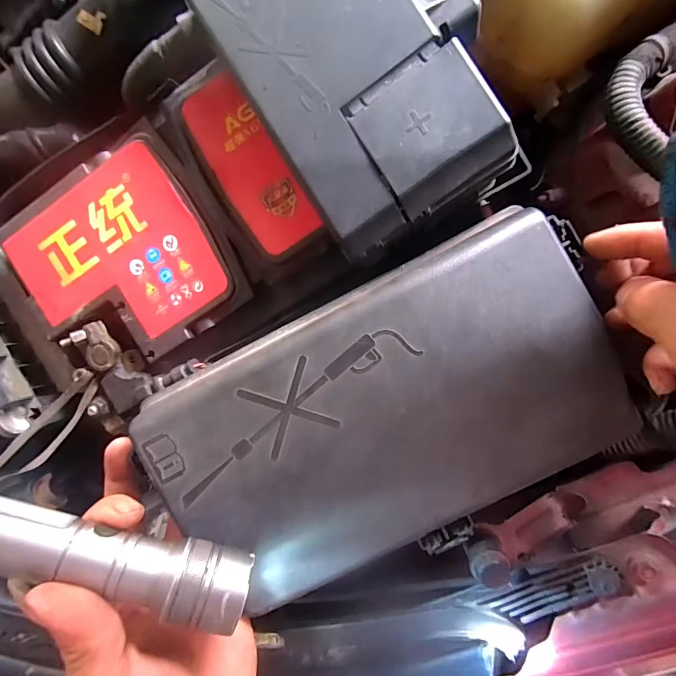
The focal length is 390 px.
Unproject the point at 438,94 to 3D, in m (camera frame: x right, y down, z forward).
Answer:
(0.050, -0.122, 0.196)

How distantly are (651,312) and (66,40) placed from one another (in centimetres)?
44.2

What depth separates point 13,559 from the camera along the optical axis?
16.9 centimetres

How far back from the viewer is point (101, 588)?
17.3 centimetres

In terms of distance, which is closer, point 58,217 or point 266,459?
point 266,459

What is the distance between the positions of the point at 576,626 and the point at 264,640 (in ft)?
0.64

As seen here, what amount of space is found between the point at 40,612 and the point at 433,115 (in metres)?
0.28

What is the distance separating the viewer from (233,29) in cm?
21.1

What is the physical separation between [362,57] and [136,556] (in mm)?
269

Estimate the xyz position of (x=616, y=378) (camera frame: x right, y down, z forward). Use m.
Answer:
(0.153, 0.022, 0.214)

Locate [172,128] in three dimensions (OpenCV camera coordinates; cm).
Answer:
(-11.0, -13.9, 25.9)

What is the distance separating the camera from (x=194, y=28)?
0.22 metres

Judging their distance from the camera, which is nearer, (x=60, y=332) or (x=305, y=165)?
(x=305, y=165)

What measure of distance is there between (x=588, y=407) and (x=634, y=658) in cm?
14.0

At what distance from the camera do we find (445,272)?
0.20 m

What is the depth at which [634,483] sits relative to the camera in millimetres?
260

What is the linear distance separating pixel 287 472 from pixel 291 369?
0.181 ft

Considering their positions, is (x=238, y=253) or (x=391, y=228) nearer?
(x=391, y=228)

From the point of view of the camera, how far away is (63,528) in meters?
0.18

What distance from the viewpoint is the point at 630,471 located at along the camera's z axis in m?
0.26

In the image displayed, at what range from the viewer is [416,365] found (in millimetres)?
203
